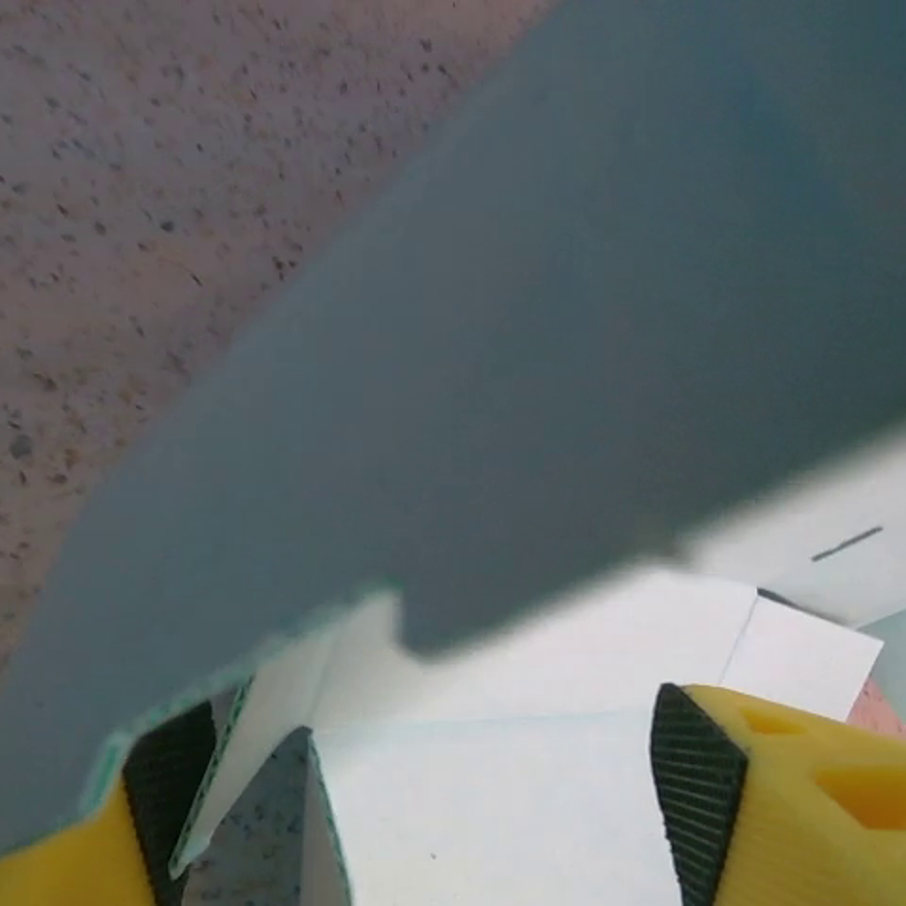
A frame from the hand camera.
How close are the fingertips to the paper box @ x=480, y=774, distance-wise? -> 8.0 centimetres
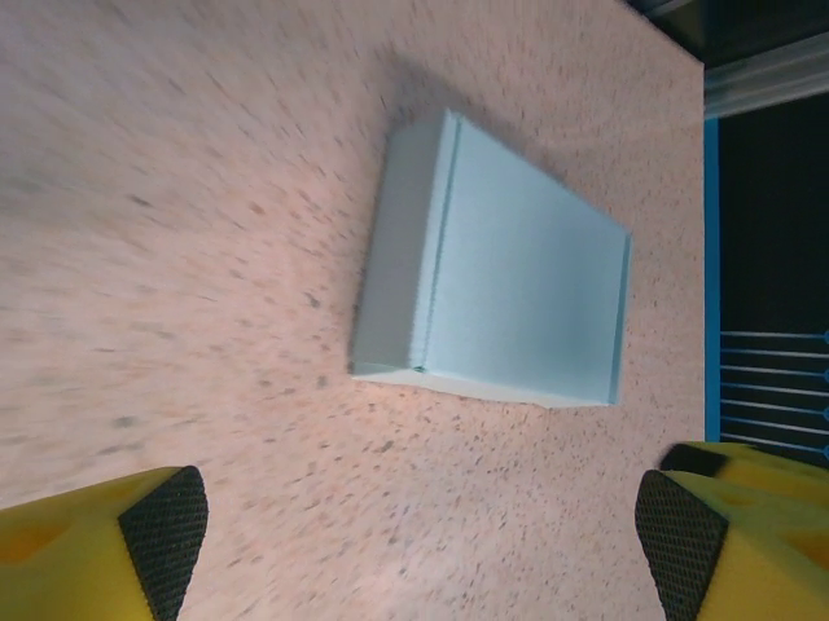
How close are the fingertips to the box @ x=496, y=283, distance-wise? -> 13.1 centimetres
